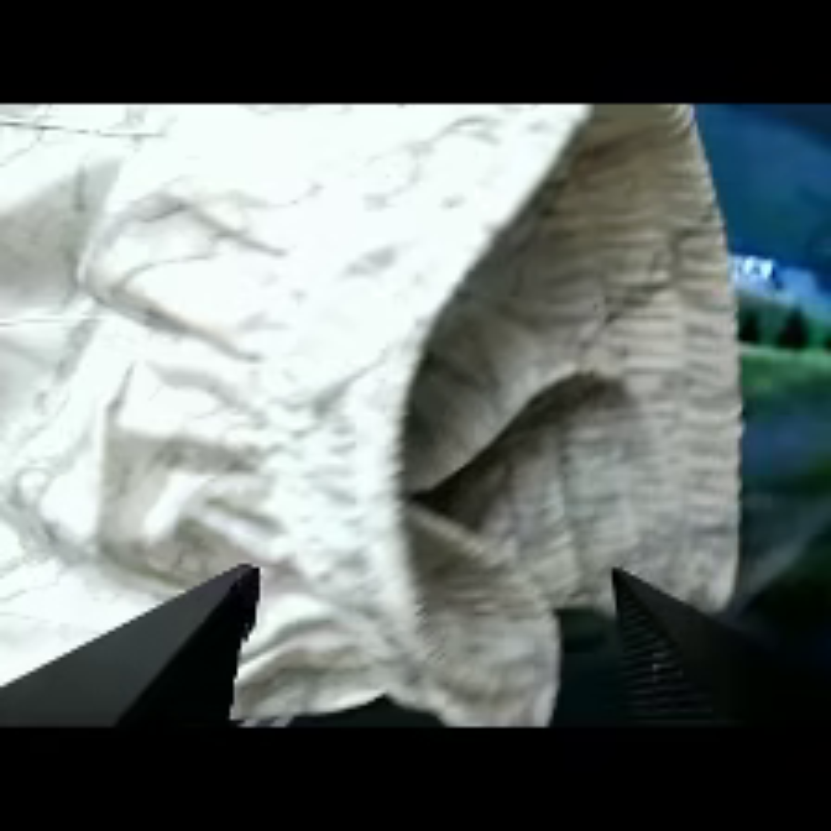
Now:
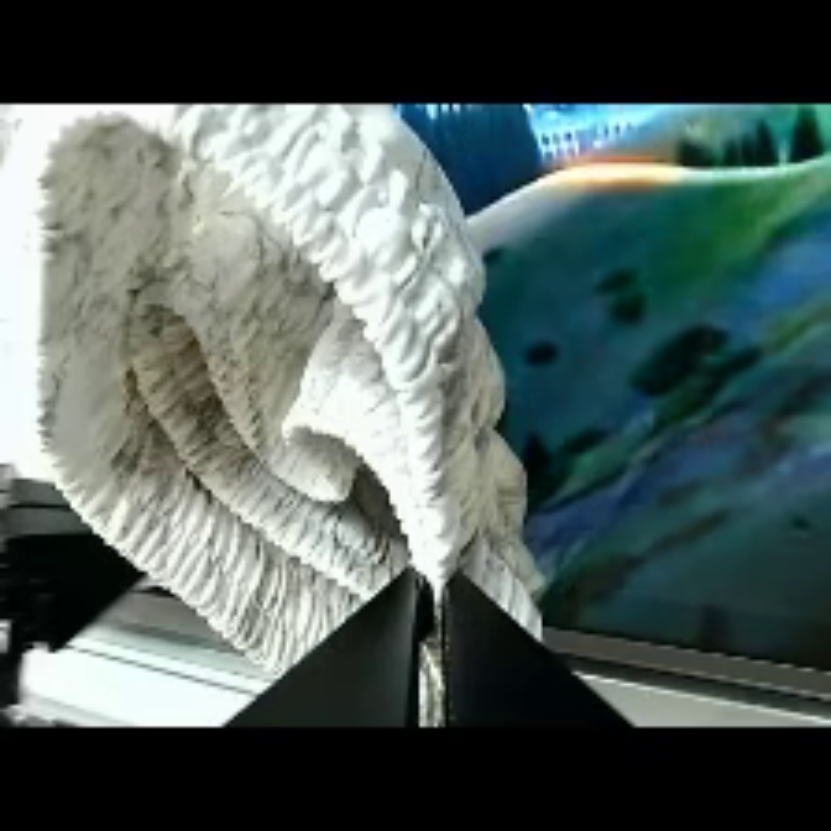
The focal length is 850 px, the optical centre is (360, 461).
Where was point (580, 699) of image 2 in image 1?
on the gripper
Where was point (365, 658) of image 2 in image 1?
on the gripper
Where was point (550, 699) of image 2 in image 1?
on the gripper
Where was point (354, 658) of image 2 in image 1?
on the gripper
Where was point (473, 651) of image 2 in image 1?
on the gripper
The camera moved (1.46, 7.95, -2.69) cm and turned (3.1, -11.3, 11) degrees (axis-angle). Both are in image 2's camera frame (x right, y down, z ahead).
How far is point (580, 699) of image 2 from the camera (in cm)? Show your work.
In image 1: it moves with the camera, so can't triangulate
Depth by eye ≈ 10.9 cm
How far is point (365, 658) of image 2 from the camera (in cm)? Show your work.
In image 1: it moves with the camera, so can't triangulate
Depth by eye ≈ 12.1 cm
